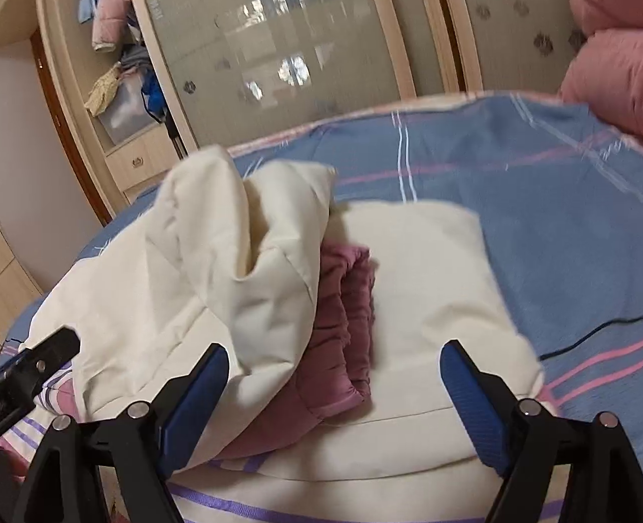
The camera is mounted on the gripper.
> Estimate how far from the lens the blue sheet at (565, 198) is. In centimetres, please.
26.8 cm
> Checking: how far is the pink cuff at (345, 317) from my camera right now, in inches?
6.0 in
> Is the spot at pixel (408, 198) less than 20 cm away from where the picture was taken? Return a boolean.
false
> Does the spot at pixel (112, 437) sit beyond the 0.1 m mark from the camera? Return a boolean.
false
